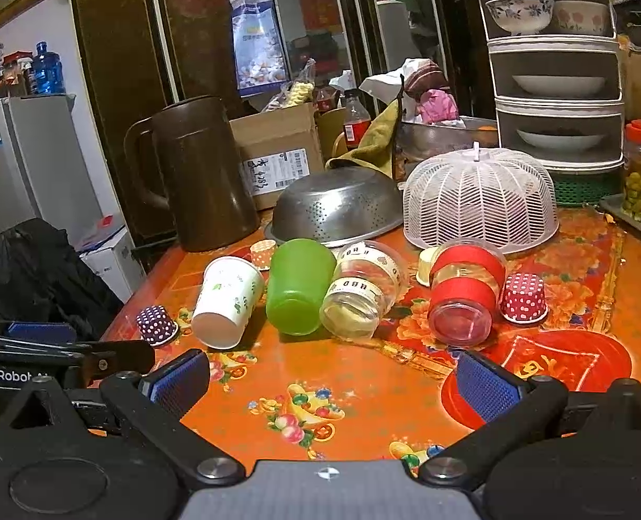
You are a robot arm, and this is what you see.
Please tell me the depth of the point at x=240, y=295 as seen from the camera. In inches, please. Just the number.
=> 14.8
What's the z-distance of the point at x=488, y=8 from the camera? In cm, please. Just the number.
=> 46.1
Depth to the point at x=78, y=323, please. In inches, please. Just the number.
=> 38.0
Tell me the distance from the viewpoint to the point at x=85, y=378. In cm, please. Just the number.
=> 13.8
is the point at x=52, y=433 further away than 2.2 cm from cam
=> yes
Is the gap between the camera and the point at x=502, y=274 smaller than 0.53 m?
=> yes
